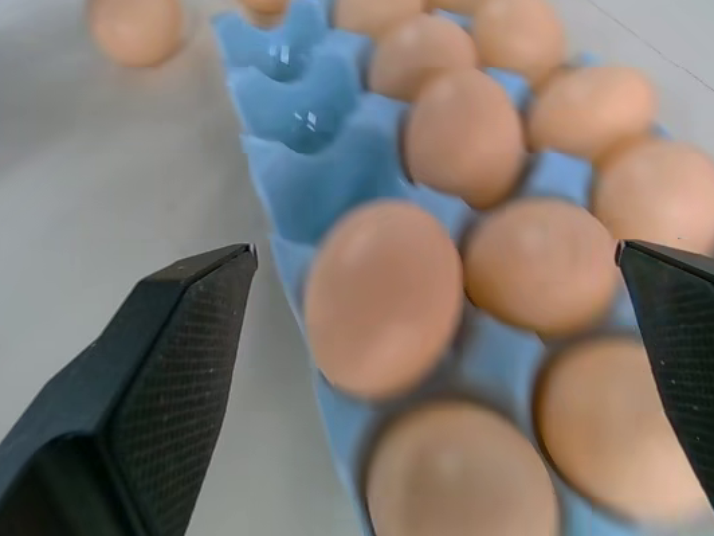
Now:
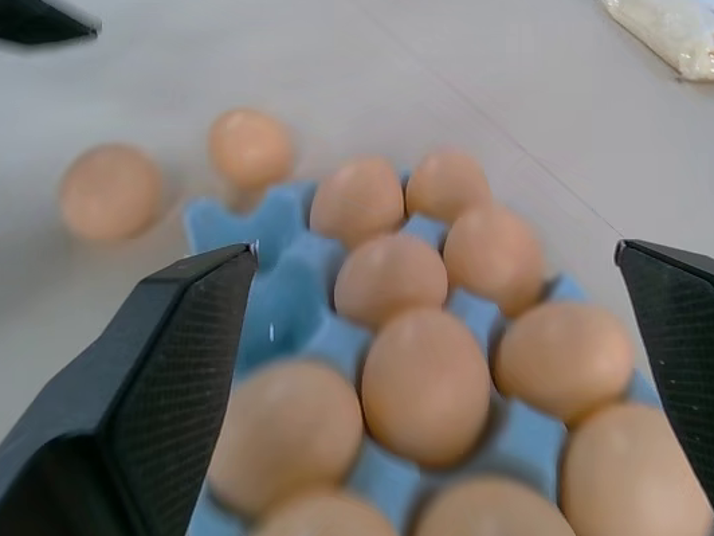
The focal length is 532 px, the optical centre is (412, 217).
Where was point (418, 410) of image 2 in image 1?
[461, 160]
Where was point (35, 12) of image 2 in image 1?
out of view
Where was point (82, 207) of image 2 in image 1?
[111, 31]
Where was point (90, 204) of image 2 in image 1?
[118, 27]
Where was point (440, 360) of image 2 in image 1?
[479, 116]
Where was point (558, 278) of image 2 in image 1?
[582, 57]
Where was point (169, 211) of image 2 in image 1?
[193, 40]
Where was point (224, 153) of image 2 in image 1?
out of view
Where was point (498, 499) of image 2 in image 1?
[540, 223]
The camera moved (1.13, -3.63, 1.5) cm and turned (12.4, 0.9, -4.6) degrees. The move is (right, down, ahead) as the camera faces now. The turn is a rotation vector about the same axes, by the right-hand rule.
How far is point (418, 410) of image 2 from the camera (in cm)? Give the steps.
Match in image 1: (461, 160)
Lens distortion: small
Corrected for the turn = (461, 160) rotated by (-12.4, -0.9, 4.6) degrees = (452, 279)
Parallax in y = 279 - 410 = -131 px
Pixels from centre = 279 - 217 = 62 px
Depth = (focal length · move down - pixels from centre · move ahead) / parallax = (532 · (-3.63) - 62 · 1.5) / (-131) = (-1931.16 - 93) / (-131) = -2024.16 / (-131) = 15.5 cm
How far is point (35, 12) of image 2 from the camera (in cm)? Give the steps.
Match in image 1: out of view, so can't triangulate
Depth by eye ≈ 19.8 cm
